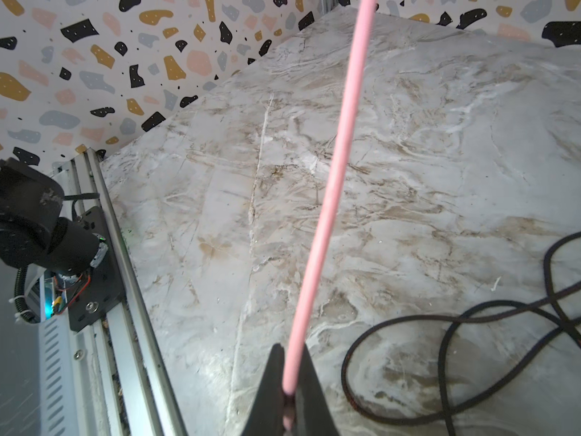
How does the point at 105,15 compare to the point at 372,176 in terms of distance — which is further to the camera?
the point at 105,15

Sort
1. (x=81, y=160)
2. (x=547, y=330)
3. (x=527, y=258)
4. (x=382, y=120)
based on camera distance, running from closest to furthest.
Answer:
(x=547, y=330), (x=527, y=258), (x=382, y=120), (x=81, y=160)

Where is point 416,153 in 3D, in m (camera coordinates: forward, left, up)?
(0.340, -0.175, 0.084)

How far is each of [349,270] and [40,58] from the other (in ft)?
2.09

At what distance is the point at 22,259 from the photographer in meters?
0.28

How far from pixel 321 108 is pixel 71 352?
19.27 inches

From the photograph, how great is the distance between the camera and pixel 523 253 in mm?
247

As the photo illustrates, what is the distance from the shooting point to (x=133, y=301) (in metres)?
0.32

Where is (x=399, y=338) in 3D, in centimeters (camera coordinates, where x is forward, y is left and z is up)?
(23.2, -10.3, -10.6)

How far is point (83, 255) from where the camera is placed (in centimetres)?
33.4

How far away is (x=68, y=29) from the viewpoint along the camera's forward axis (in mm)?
442

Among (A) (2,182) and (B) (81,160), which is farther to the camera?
(B) (81,160)

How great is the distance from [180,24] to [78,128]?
12.07 inches

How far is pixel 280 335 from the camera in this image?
0.26 meters

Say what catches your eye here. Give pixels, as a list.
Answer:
- pink cable (334, 190)

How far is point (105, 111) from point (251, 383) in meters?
0.60

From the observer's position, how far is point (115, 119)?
555 mm

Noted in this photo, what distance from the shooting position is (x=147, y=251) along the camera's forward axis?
0.36m
